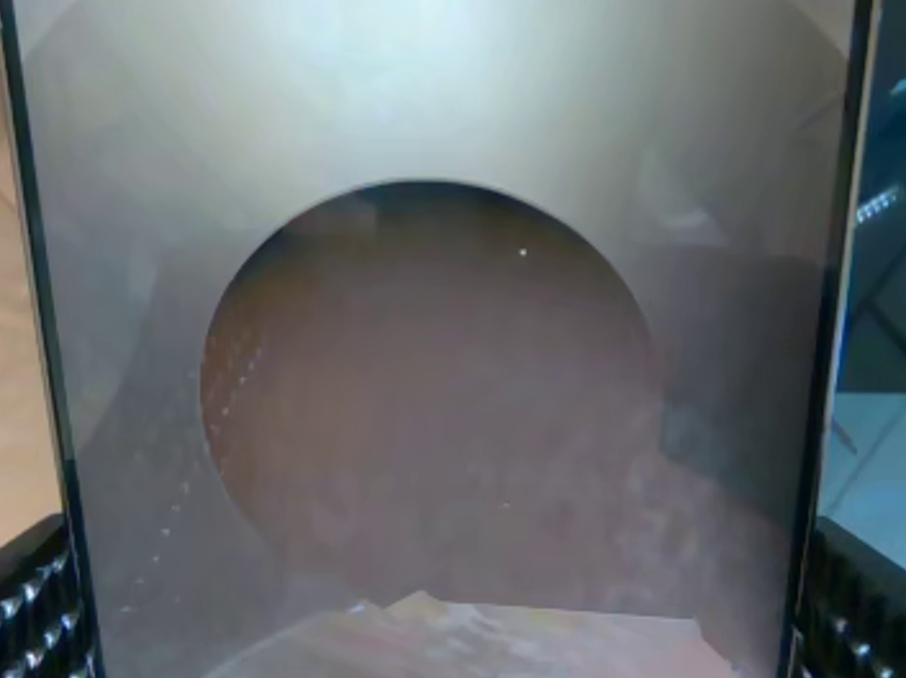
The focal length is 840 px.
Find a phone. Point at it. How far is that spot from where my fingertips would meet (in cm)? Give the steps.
Where the fingertips would meet: pixel (445, 562), depth ~ 9.5 cm
Phone: pixel (437, 86), depth ~ 7.4 cm
Forward = object depth - fingertip depth = 7.4 - 9.5 = -2.1 cm
Right of the fingertips ~ 0.0 cm
Down from the fingertips ~ -5.0 cm
Straight-line distance = sqrt(forward**2 + right**2 + down**2) = sqrt((-2.1)**2 + 0.0**2 + (-5.0)**2) = 5.4 cm
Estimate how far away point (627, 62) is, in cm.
7.3
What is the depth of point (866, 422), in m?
2.193
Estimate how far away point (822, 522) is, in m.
0.093
